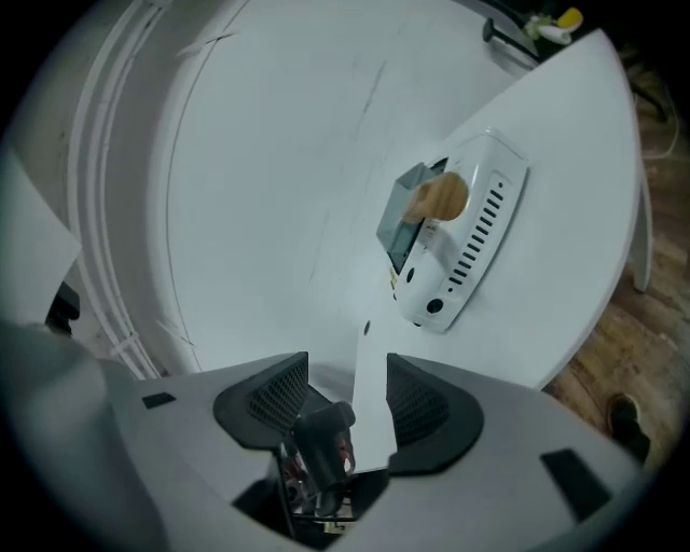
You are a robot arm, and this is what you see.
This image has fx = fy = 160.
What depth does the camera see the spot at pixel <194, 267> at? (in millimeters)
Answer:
about 780 mm
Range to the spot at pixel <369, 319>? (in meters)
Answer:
about 0.689 m
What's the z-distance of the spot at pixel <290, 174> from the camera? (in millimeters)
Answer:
about 565 mm
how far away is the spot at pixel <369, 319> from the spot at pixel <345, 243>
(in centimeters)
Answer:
about 34.2 cm
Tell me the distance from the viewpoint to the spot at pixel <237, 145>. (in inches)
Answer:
about 20.9 in
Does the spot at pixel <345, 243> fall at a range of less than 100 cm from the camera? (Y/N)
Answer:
Y
